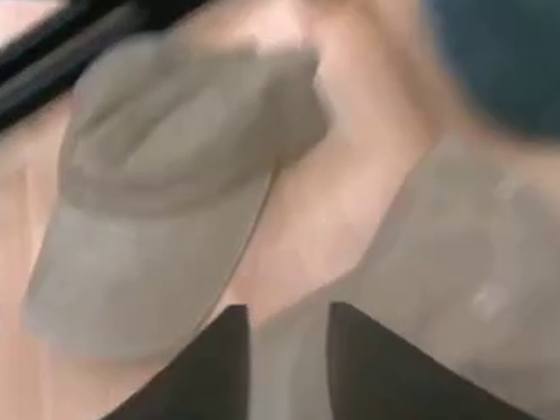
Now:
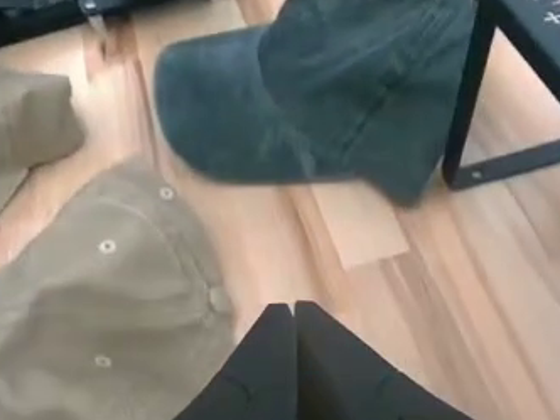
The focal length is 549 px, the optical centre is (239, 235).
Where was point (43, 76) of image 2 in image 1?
[279, 55]
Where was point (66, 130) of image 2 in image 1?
[315, 114]
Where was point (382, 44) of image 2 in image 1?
out of view
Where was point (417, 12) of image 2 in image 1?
out of view
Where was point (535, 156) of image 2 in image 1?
out of view
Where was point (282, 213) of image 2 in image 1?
out of view
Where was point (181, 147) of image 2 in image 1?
[489, 109]
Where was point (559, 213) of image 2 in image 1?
out of view
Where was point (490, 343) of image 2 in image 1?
out of view
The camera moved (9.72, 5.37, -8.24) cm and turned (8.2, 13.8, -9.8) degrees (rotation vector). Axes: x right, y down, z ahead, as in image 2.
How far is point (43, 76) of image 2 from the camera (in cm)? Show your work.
Same point in image 1: (279, 55)
Lens distortion: small
Corrected for the turn = (279, 55) rotated by (-8.2, -13.8, 9.8) degrees = (170, 136)
Shift in x = 170 - 43 = 127 px
Pixels from centre = 170 - 239 = -69 px
Depth = (focal length * move right - pixels from centre * move ahead) / shift = (549 * 9.72 - (-69) * (-8.24)) / 127 = (5336.28 - 568.56) / 127 = 4767.72 / 127 = 37.5 cm
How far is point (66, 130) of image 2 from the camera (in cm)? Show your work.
Same point in image 1: (315, 114)
Lens distortion: small
Corrected for the turn = (315, 114) rotated by (-8.2, -13.8, 9.8) degrees = (195, 198)
Shift in x = 195 - 66 = 129 px
Pixels from centre = 195 - 239 = -44 px
Depth = (focal length * move right - pixels from centre * move ahead) / shift = (549 * 9.72 - (-44) * (-8.24)) / 129 = (5336.28 - 362.56) / 129 = 4973.72 / 129 = 38.6 cm
